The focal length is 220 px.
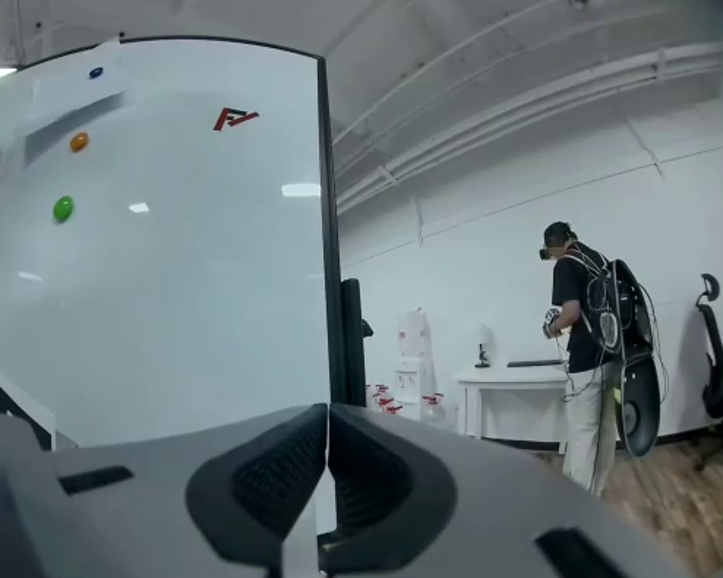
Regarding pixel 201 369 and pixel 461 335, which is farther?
pixel 461 335

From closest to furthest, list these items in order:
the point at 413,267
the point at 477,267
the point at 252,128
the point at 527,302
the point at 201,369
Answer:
1. the point at 201,369
2. the point at 252,128
3. the point at 527,302
4. the point at 477,267
5. the point at 413,267

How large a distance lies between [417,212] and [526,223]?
1.22 m

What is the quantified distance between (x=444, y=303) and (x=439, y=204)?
114.8cm

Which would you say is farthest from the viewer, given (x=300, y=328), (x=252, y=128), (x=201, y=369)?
(x=252, y=128)

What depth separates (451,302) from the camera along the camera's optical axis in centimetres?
226.6

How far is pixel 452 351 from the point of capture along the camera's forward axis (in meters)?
2.17

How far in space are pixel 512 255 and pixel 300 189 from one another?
7.312ft

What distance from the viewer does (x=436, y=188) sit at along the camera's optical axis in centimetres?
252.5

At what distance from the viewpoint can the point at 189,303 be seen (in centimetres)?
18.0

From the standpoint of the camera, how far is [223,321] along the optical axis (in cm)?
19.5

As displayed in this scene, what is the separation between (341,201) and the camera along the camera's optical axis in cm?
280.6

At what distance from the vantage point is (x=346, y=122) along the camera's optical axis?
8.244 feet

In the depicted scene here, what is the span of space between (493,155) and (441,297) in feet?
5.42

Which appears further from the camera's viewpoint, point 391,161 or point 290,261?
point 391,161

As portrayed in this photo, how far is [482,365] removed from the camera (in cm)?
191.0

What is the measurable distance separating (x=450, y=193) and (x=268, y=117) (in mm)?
2562

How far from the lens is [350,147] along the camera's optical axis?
110.02 inches

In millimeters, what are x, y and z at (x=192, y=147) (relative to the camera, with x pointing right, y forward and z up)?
(-213, 210, 191)

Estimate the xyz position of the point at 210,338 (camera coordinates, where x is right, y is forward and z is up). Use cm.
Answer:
(-14.8, 18.4, -4.9)

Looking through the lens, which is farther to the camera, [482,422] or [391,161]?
[391,161]

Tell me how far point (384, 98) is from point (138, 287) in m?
2.24

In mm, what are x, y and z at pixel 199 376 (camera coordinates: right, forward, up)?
(-154, 171, -86)
